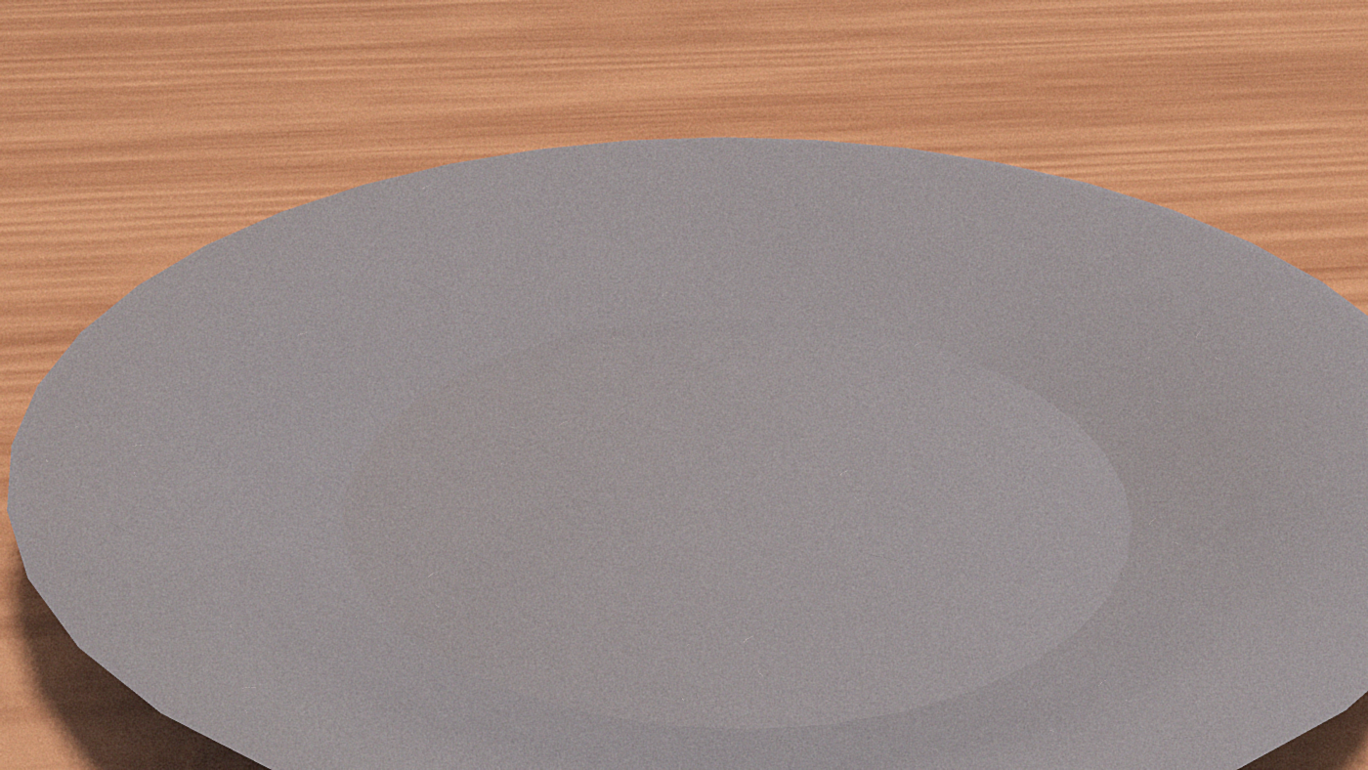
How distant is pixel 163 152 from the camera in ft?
1.53

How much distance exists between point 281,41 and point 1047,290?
10.32 inches

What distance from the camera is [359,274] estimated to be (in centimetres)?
36.8

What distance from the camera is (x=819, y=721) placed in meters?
0.27

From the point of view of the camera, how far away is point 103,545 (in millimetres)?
277

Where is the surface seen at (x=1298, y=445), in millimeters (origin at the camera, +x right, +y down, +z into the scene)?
(98, 10, 312)

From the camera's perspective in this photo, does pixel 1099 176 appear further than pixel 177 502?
Yes

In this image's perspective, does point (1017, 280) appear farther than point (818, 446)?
Yes

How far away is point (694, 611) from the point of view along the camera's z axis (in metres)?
0.29

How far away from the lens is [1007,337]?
0.36 metres

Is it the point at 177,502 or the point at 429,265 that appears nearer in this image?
the point at 177,502

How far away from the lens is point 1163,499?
1.029 ft

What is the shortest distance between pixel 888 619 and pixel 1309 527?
0.06 meters

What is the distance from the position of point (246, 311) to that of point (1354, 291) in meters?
0.22

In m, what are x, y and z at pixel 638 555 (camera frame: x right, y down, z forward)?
(-0.007, 0.026, 0.303)

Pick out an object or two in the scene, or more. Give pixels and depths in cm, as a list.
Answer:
- plate (716, 473): 32.5 cm

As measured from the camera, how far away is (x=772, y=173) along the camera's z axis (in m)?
0.40
